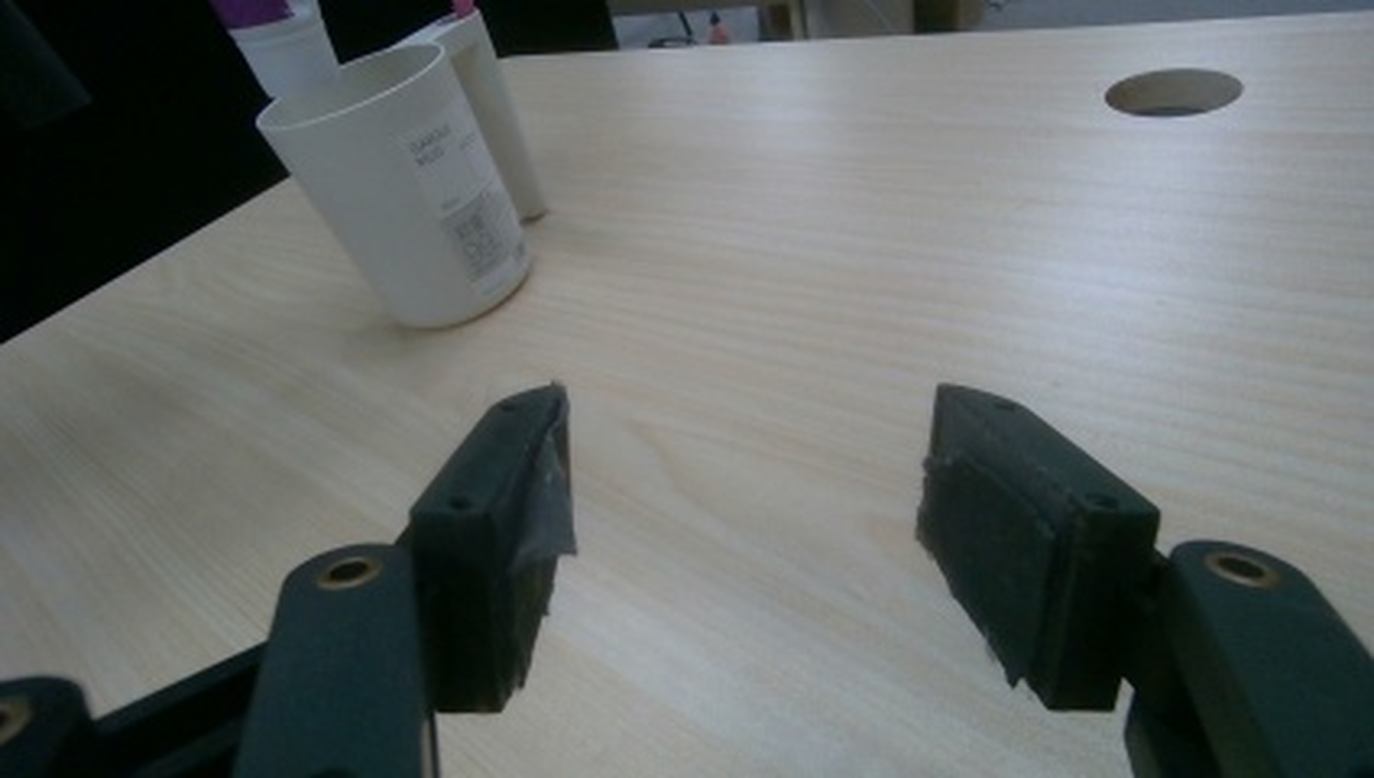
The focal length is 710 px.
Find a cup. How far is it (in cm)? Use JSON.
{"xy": [374, 137], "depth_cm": 24.8}
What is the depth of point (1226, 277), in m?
0.215
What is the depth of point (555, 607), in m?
0.187
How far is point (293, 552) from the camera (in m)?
0.229
